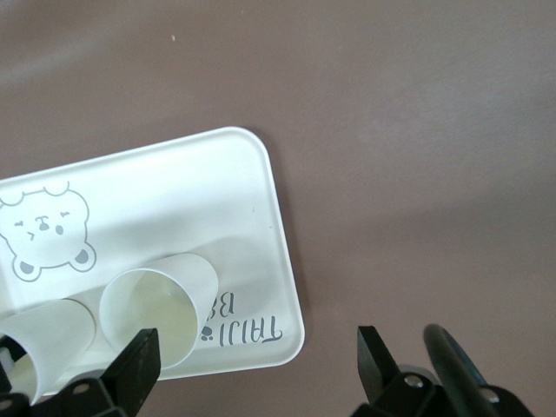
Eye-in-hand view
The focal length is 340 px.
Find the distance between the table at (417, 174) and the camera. 289 millimeters
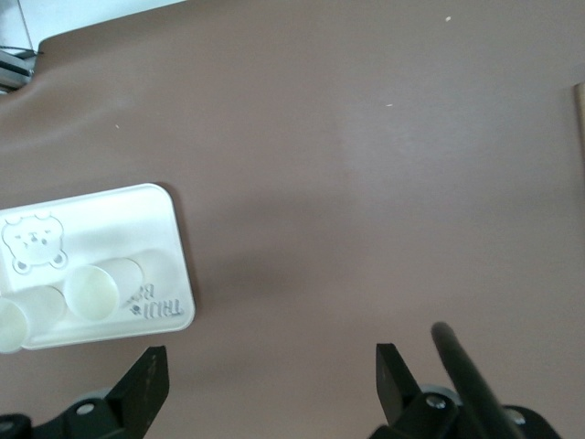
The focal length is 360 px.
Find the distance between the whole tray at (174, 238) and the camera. 516 millimeters
